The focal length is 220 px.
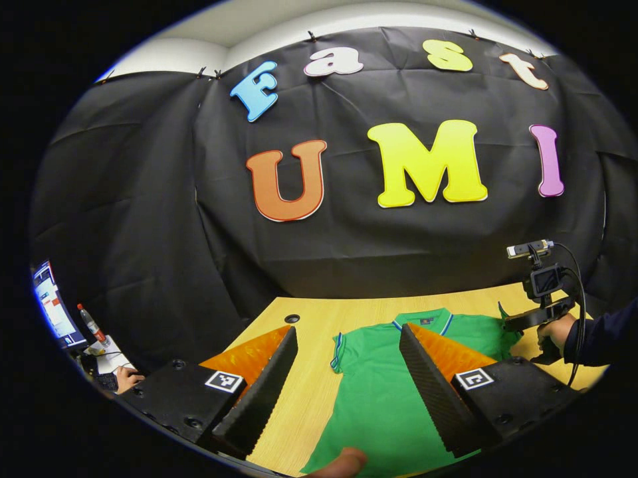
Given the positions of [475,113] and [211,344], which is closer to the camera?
[475,113]

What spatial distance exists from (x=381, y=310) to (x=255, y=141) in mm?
814

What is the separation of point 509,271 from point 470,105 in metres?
0.654

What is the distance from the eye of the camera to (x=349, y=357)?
1.411ft

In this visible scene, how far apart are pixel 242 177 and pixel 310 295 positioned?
0.566 metres

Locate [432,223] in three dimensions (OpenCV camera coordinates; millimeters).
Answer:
(333, -54, 560)

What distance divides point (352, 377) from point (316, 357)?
0.386ft

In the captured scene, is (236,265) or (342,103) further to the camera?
(236,265)

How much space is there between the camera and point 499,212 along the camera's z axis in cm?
46.8

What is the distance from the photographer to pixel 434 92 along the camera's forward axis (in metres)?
0.460

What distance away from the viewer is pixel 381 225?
2.013ft

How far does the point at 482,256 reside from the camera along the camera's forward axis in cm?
52.4

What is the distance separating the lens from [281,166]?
691 mm

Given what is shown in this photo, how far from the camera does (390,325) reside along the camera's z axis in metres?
0.520

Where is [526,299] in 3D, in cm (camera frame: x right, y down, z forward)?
(62.7, 21.4, 39.0)

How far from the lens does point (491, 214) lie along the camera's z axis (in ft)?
1.588
